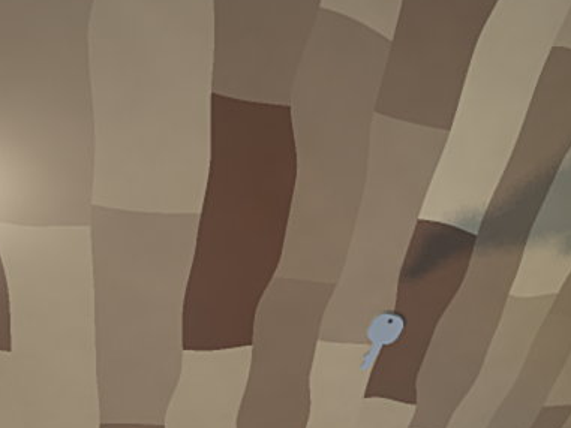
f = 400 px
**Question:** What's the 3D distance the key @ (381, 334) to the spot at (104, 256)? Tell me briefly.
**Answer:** Roughly 17.0cm in a straight line.

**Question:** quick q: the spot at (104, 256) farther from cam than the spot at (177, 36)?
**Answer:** Yep.

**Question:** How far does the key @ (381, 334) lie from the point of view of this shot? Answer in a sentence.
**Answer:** It's 25.7cm away.

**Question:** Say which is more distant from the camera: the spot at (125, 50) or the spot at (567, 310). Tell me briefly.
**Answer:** Probably the spot at (567, 310).

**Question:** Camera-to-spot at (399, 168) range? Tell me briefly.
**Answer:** About 22.4cm.

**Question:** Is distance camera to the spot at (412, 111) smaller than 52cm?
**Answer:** Yep.

